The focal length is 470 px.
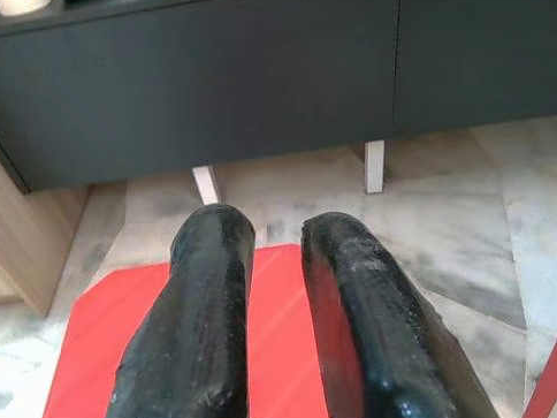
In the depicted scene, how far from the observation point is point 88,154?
0.924m

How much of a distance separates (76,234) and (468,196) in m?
0.974

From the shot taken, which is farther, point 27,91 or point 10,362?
point 10,362

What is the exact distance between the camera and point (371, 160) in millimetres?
1097

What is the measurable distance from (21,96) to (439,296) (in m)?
0.874

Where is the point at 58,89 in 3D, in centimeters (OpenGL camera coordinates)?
(-40.0, 21.7, -82.8)

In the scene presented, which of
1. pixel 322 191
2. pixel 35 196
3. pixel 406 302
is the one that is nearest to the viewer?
pixel 406 302

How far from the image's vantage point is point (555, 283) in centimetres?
91.4

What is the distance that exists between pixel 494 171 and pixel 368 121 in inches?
17.09

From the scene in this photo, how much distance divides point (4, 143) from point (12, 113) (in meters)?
0.075

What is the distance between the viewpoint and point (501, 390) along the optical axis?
0.785 meters

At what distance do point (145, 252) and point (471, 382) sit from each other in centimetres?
112.1

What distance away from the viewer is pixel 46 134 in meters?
0.884

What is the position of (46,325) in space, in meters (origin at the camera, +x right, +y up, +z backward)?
(-0.507, -0.253, -0.999)

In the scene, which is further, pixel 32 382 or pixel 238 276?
pixel 32 382

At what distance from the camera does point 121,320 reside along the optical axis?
0.433 meters

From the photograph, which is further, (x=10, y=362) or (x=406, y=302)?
(x=10, y=362)

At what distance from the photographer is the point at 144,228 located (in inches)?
46.74

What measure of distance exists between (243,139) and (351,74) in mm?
242

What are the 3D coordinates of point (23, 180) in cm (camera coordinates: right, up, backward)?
(-53.3, 6.0, -95.1)

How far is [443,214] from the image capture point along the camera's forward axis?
1082mm

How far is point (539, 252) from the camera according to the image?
971mm

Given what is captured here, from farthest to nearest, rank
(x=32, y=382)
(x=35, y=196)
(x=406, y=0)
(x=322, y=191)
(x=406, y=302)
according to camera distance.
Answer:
(x=322, y=191)
(x=35, y=196)
(x=32, y=382)
(x=406, y=0)
(x=406, y=302)
